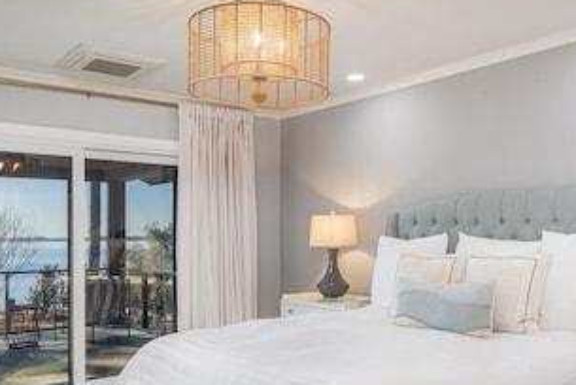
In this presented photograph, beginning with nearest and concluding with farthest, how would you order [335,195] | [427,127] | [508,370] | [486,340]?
[508,370]
[486,340]
[427,127]
[335,195]

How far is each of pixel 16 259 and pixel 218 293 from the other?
5.12 feet

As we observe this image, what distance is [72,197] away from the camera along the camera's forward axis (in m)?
4.57

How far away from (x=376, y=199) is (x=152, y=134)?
1.92m

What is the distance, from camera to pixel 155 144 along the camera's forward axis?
4.91m

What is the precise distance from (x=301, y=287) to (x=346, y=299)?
0.79 metres

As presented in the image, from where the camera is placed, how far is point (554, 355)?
7.26 ft

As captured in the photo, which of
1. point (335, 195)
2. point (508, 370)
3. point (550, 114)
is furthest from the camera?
point (335, 195)

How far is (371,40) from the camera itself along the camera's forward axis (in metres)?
3.60

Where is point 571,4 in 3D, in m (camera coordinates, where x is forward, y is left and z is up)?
(3.00, -1.48, 0.97)

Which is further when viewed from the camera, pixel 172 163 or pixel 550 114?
pixel 172 163

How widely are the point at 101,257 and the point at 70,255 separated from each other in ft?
0.80

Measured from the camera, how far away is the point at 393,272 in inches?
144

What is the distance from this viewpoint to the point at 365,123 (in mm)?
4777

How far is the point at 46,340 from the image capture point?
4486 mm

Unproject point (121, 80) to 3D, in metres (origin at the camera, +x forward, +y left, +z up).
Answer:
(4.54, 1.25, 0.84)

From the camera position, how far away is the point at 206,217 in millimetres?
4939

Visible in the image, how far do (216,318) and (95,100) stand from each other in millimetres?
2002

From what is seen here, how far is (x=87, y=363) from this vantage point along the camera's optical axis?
458 centimetres

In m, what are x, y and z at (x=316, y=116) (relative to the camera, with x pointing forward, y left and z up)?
(5.27, -0.27, 0.68)

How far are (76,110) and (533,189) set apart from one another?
3.36 m

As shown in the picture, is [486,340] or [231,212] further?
[231,212]

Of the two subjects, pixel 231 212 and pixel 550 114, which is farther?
pixel 231 212
